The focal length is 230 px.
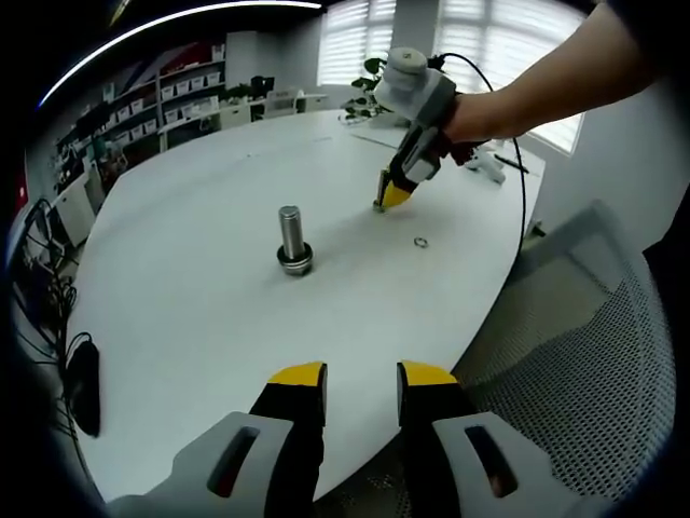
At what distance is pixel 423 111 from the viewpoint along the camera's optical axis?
18.5 cm

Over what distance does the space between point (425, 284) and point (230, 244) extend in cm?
23.5

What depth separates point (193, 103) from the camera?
3.28 meters

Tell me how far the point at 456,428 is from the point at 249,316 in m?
0.19

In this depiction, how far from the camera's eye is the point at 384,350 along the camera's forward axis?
0.18 meters

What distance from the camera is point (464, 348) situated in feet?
0.59

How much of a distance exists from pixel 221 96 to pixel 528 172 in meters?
3.91

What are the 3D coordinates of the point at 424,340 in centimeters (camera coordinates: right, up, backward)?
(5.7, -6.8, -18.4)

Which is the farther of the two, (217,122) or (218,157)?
(217,122)

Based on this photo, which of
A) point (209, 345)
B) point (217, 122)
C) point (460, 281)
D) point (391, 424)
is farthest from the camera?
point (217, 122)

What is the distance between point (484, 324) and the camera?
0.20 m

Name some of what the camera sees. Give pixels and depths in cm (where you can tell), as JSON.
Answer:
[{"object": "grey mesh chair", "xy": [561, 356]}, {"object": "white table", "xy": [194, 313], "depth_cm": 17.8}, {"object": "black mouse", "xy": [84, 389]}, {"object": "washer", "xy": [380, 205], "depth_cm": 31.4}, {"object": "threaded steel stud", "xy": [292, 240], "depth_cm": 20.2}]

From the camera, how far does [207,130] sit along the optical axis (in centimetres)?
308.8

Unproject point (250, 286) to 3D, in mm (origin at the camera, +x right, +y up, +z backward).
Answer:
(-108, -25, -210)

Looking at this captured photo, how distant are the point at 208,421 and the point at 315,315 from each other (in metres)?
0.13

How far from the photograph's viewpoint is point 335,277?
8.98 inches

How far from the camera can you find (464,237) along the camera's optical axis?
298mm

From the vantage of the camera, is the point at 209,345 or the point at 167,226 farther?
the point at 167,226
